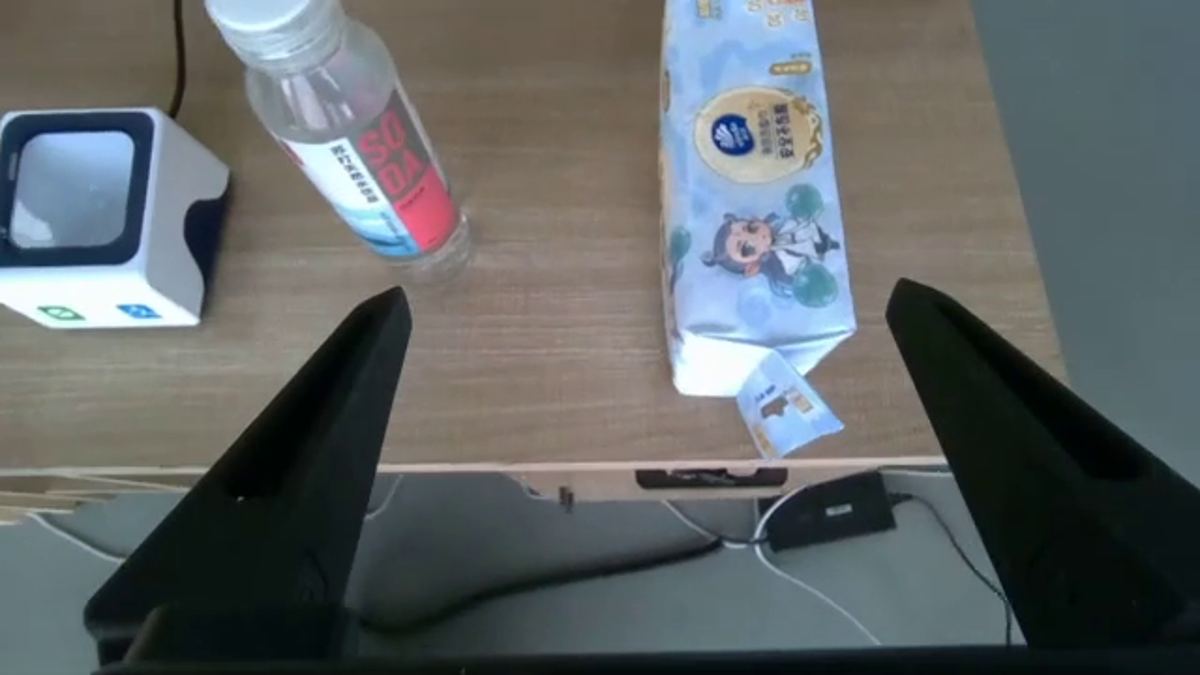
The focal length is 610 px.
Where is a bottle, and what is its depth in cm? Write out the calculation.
Position in the image: (330, 105)
Endpoints: (291, 156), (409, 101)
Apparent size = √((409 - 291)² + (156 - 101)²) = 130 px
Physical size ≈ 5.3 cm
Distance = focal length · physical size / apparent size = 610 · 5.3 / 130 = 24.9 cm
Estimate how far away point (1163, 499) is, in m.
0.073
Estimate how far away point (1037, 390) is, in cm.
9.0
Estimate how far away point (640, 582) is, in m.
1.105
